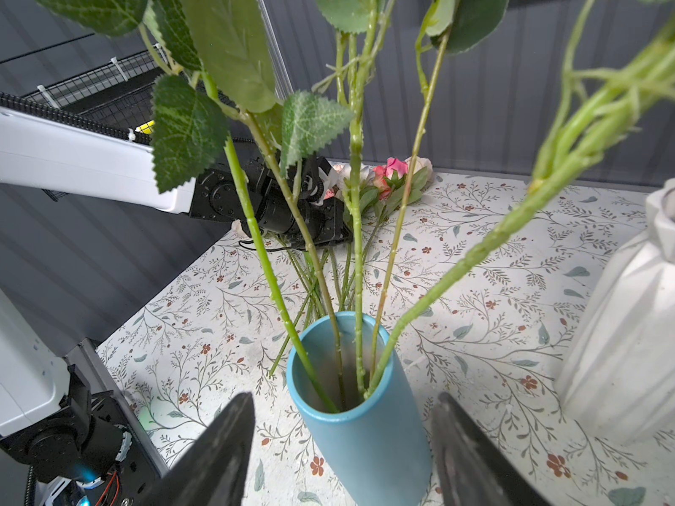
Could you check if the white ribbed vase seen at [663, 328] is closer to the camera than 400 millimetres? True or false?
true
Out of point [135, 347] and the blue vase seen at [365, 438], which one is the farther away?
point [135, 347]
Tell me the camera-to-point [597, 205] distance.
473 millimetres
